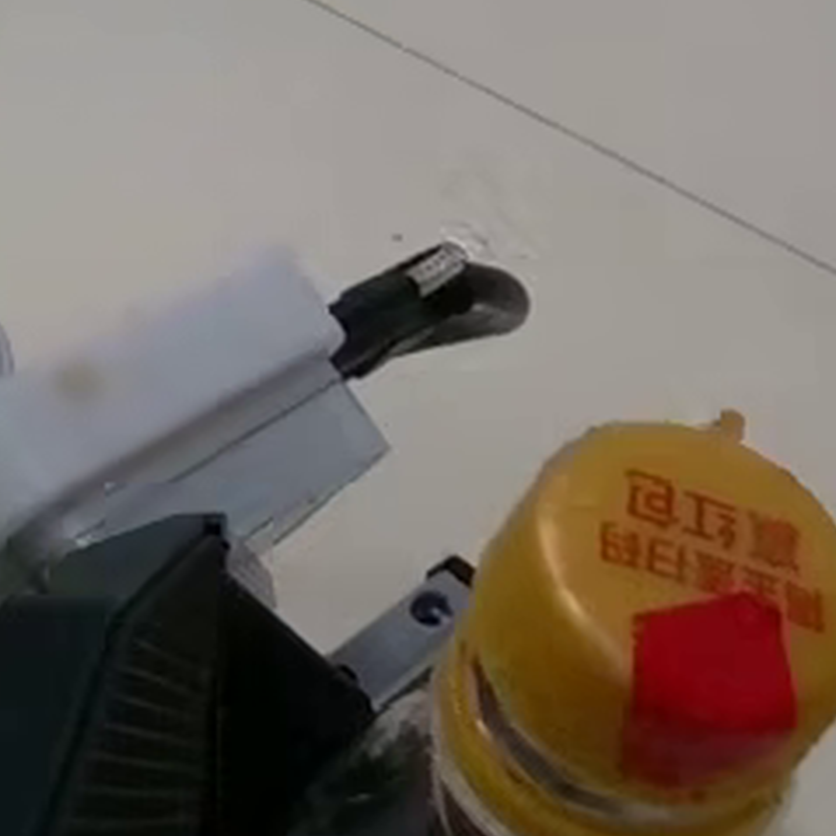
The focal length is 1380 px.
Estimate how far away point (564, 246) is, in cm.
43.7
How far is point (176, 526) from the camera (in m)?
0.112
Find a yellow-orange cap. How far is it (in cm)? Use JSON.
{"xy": [669, 627], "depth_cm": 8.1}
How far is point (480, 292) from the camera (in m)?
0.182
